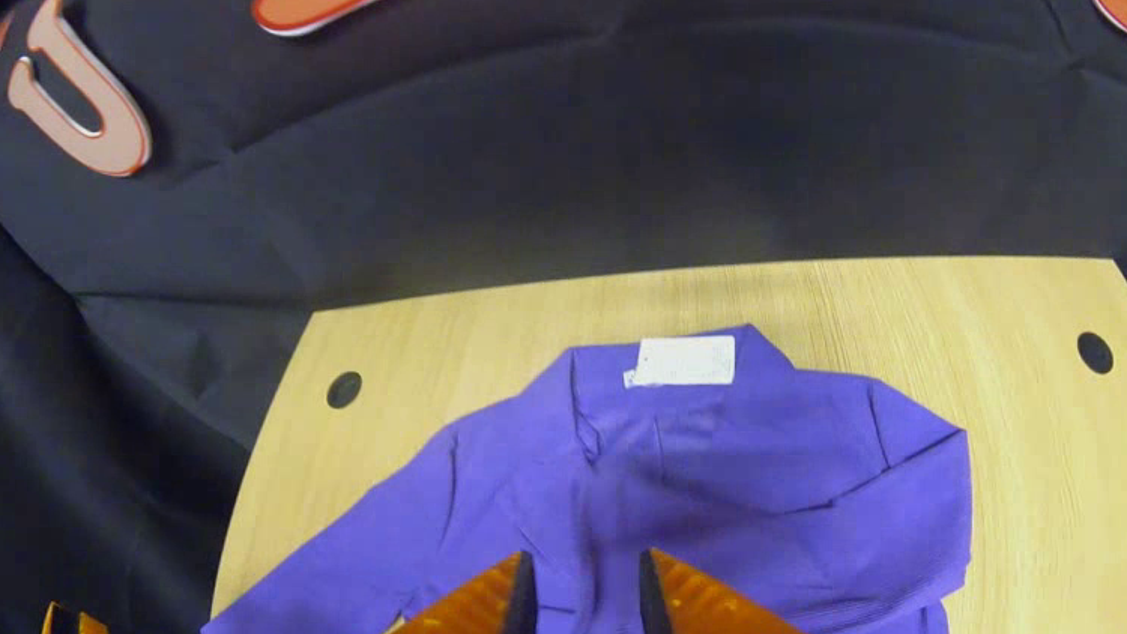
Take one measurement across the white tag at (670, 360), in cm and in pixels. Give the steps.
Actual span ≈ 8.9 cm
Opposite edges: (635, 362), (735, 359)
Span in the image = sqrt((735 - 635)^2 + (362 - 359)^2) = 100 px
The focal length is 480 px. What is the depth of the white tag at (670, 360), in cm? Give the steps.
Distance from the camera = focal length * actual span / span in the image = 480 * 8.9 / 100 = 42.7 cm
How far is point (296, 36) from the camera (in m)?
0.191
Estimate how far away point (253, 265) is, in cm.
47.3
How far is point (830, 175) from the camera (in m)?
0.302
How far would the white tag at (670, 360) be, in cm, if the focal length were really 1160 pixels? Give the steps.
Distance from the camera = focal length * actual span / span in the image = 1160 * 8.9 / 100 = 103.2 cm
